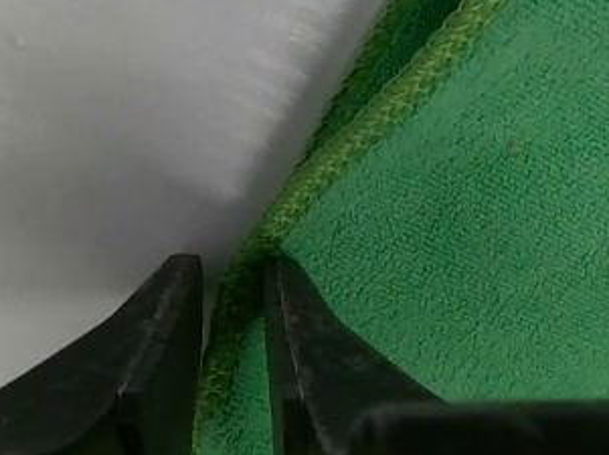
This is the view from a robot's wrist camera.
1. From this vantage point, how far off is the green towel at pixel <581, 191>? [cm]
15.2 centimeters
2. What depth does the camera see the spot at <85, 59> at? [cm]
12.7 centimeters
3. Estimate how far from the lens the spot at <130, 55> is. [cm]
12.9 centimeters
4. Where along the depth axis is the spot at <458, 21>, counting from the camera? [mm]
130 millimeters
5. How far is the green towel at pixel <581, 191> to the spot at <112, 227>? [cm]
8.8 centimeters
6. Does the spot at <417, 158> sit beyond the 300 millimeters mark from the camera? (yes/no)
no
